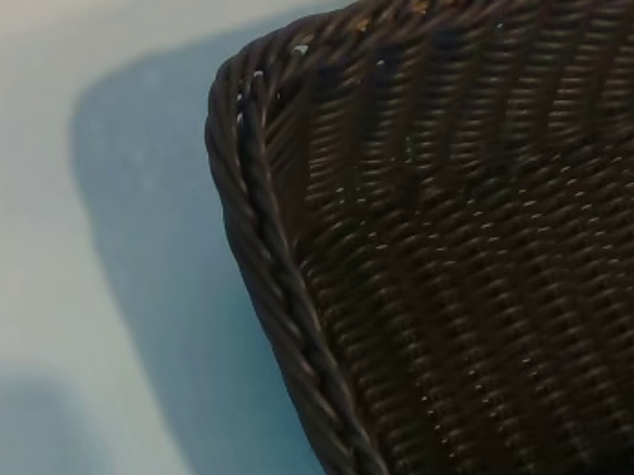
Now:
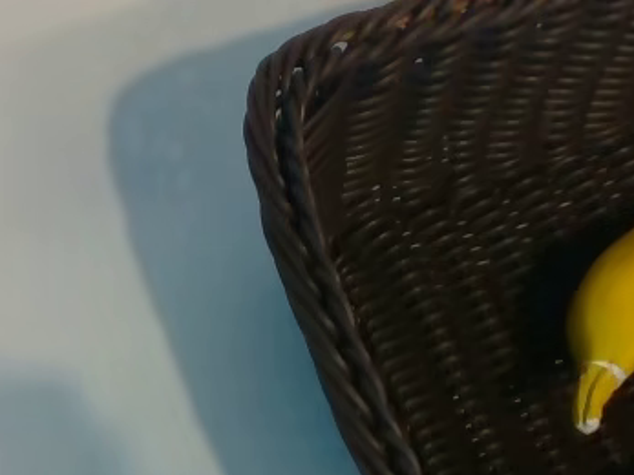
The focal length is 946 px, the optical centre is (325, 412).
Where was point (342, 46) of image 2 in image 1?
[303, 49]
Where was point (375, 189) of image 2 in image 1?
[339, 191]
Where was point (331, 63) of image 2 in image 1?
[292, 66]
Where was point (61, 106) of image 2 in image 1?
[20, 110]
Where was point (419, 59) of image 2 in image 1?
[380, 61]
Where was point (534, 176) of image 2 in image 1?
[499, 175]
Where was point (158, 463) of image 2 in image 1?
[125, 471]
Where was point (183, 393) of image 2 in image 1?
[150, 400]
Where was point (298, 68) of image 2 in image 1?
[259, 72]
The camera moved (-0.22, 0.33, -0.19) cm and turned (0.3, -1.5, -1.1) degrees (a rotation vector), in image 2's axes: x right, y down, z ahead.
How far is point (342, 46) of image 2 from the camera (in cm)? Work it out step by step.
Same point in image 1: (303, 49)
Lens distortion: small
Without the rotation = (303, 49) rotated by (-0.3, 1.5, 1.1) degrees = (335, 55)
Parallax in y = 55 - 46 = 9 px, too small to triangulate
Estimated depth ~ 29.6 cm
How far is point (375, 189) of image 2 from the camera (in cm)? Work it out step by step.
Same point in image 1: (339, 191)
Lens distortion: small
Without the rotation = (339, 191) rotated by (-0.3, 1.5, 1.1) degrees = (368, 197)
Parallax in y = 197 - 189 = 8 px, too small to triangulate
Estimated depth ~ 37.6 cm
